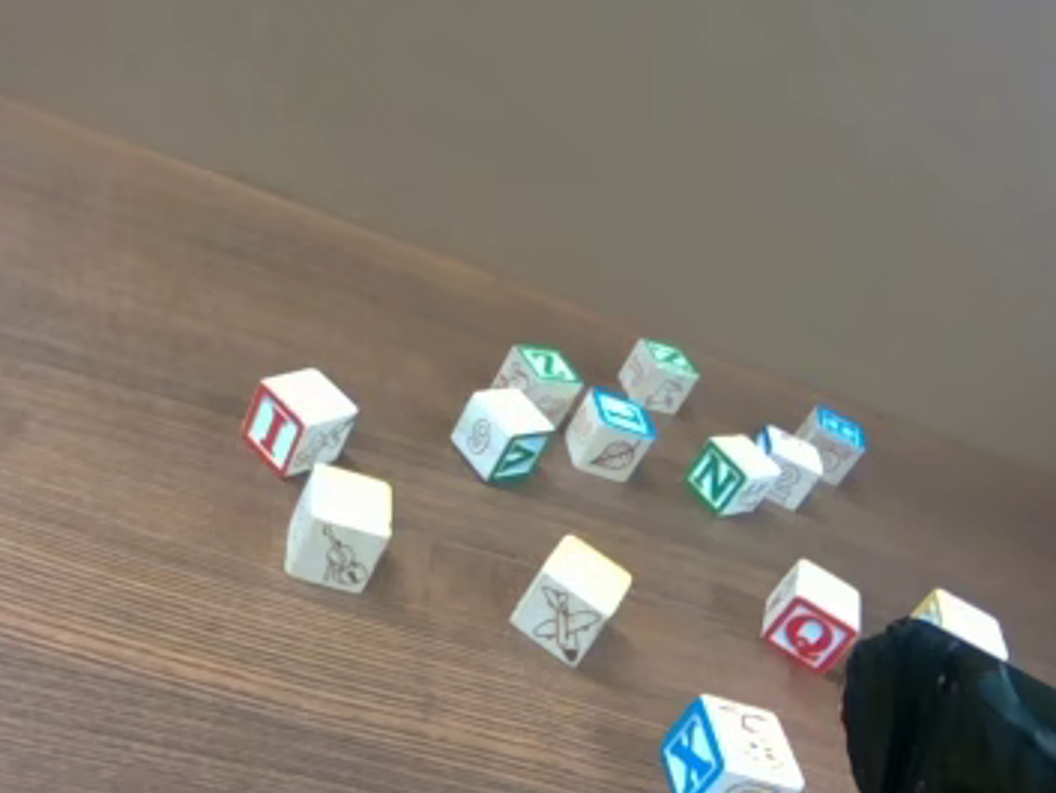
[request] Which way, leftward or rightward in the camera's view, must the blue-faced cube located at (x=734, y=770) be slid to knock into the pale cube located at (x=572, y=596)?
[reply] leftward
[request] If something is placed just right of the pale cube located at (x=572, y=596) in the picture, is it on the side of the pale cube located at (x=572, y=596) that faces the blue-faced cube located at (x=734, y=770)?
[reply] yes
